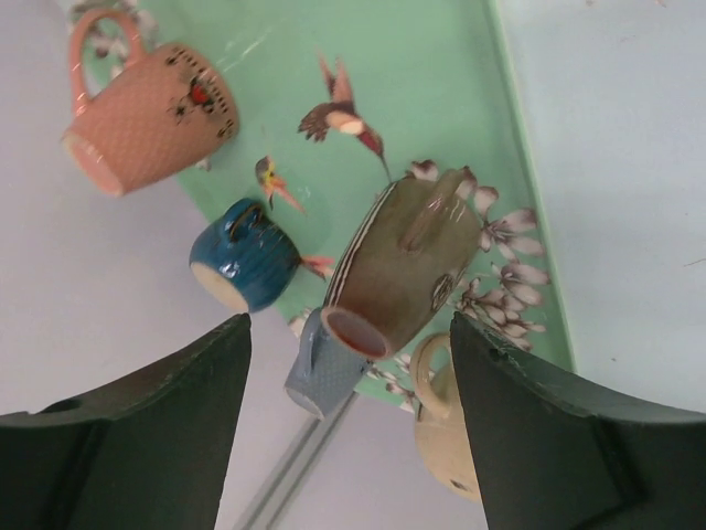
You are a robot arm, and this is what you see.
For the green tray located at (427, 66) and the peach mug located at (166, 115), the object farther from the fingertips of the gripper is the peach mug.
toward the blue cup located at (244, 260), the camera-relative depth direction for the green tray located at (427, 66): farther
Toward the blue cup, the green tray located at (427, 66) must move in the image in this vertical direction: down.
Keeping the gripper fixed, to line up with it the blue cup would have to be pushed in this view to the right.
